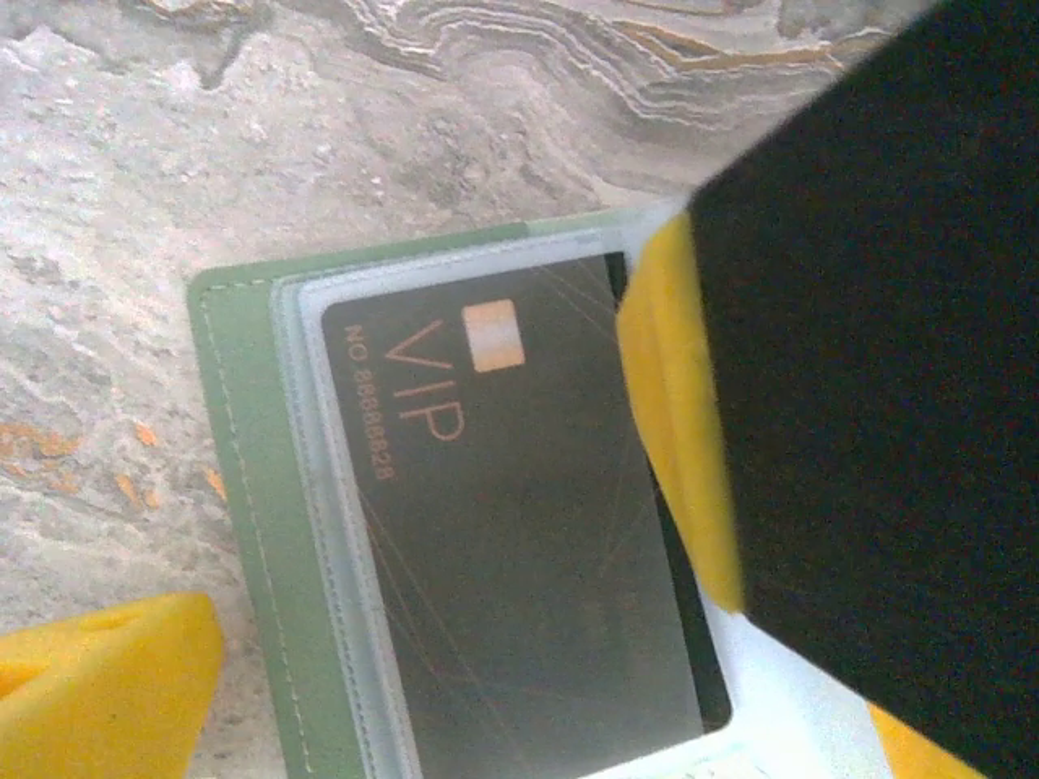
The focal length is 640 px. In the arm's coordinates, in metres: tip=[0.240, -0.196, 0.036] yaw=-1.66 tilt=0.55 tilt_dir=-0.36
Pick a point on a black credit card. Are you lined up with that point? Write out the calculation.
Black credit card: at (520, 537)
Going straight down, the gripper lands at: (525, 609)
Gap right in the image ≈ -0.001 m
Gap up in the image ≈ 0.012 m
Image right, in the arm's axes = (cos(yaw), sin(yaw)) = (cos(-1.66), sin(-1.66)) = (-0.089, -0.996)
Image up, in the arm's axes = (-sin(yaw), cos(yaw)) = (0.996, -0.089)
Move = gap right × image right + gap up × image up = -0.001 × (-0.089, -0.996) + 0.012 × (0.996, -0.089) = (0.012, 0.000) m
Target = tip + move = (0.240, -0.196) + (0.012, 0.000) = (0.252, -0.196) m
Length of the move = √(0.012² + 0.000²) = 0.012 m
Lined up (within 0.02 m)? 0.012 < 0.02, so yes
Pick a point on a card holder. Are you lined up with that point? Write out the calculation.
Card holder: at (245, 489)
Going straight down, the gripper lands at: (525, 609)
Gap right in the image ≈ -0.047 m
Gap up in the image ≈ 0.020 m
Image right, in the arm's axes = (cos(yaw), sin(yaw)) = (cos(-1.66), sin(-1.66)) = (-0.089, -0.996)
Image up, in the arm's axes = (-sin(yaw), cos(yaw)) = (0.996, -0.089)
Move = gap right × image right + gap up × image up = -0.047 × (-0.089, -0.996) + 0.020 × (0.996, -0.089) = (0.024, 0.045) m
Target = tip + move = (0.240, -0.196) + (0.024, 0.045) = (0.264, -0.151) m
Length of the move = √(0.024² + 0.045²) = 0.051 m
Lined up (within 0.02 m)? 0.051 ≥ 0.02, so no
